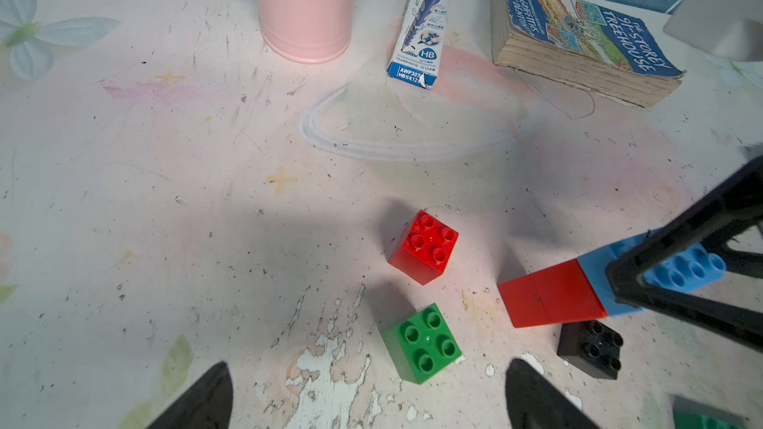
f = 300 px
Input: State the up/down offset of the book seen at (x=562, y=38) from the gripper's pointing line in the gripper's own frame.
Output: 80 millimetres up
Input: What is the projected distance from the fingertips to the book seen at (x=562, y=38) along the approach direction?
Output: 307 millimetres
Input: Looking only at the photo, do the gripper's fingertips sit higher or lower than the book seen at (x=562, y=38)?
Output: Lower
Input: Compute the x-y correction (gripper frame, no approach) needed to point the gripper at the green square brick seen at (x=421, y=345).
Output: 31 millimetres right, 68 millimetres down
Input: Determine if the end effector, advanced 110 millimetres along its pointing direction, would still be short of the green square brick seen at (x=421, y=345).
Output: No
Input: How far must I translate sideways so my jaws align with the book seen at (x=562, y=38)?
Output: 214 millimetres right
